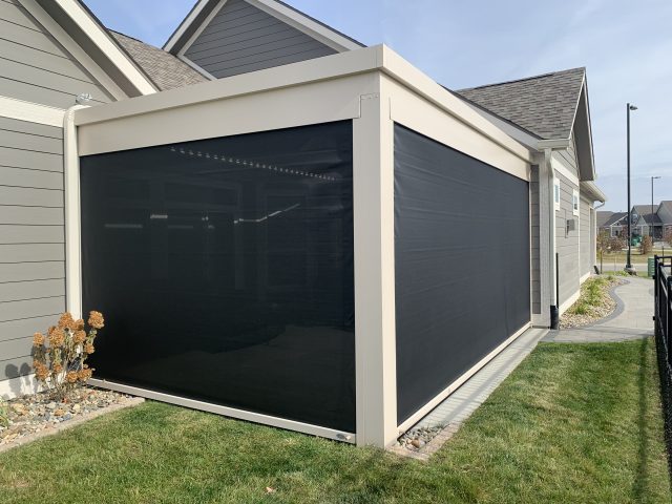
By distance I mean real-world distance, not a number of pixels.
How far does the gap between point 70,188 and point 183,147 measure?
63.7 inches

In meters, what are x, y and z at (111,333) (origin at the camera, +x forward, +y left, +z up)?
(5.14, 2.34, -0.85)

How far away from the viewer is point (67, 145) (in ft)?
17.3

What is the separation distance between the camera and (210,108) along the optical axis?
171 inches

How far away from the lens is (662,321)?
6617 millimetres

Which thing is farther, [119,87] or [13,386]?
[119,87]

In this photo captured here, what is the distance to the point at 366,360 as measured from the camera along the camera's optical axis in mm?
3596

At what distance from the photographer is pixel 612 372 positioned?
5.69m

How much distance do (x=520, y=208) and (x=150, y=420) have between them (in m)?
6.36

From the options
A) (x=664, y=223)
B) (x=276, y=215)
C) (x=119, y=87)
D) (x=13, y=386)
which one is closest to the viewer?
(x=276, y=215)

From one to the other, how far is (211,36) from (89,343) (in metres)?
8.28

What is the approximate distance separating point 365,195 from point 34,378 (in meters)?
3.94

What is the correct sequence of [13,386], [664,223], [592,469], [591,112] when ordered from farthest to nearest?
[664,223] → [591,112] → [13,386] → [592,469]

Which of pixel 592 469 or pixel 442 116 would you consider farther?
pixel 442 116

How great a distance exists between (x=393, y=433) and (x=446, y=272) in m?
1.74

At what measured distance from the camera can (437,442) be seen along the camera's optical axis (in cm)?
379

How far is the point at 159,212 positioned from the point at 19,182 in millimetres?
1466

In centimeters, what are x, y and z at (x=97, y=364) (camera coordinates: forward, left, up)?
(529, 257, -121)

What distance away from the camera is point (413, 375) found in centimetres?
409

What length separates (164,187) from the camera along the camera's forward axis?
15.4 ft

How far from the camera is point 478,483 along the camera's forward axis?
3117 millimetres

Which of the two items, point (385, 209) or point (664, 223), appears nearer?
point (385, 209)

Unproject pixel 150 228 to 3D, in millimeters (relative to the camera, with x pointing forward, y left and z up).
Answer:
(4816, 1817, 232)
